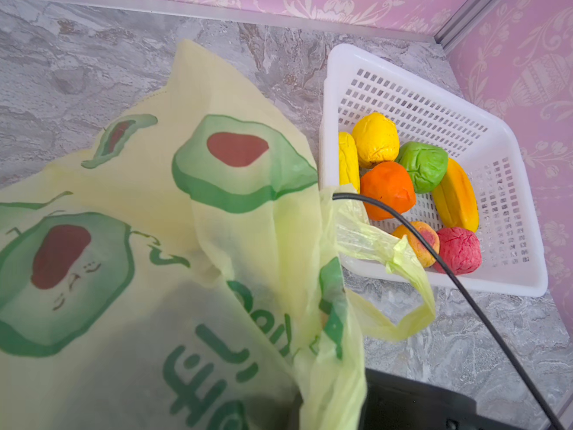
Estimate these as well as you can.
<question>Dragging the round yellow fruit @ (375, 130) to the right in the image: away from the centre or toward the centre?
A) toward the centre
B) away from the centre</question>
<answer>B)</answer>
<question>To put the long yellow fruit @ (452, 195) dead centre, is aiming the camera a bit more to the left the correct fix?
A) no
B) yes</question>
<answer>A)</answer>
<question>To get the round yellow fruit @ (375, 130) out of the picture by the longest sideways route, do I slide it left or right?
A) left
B) right</question>
<answer>A)</answer>
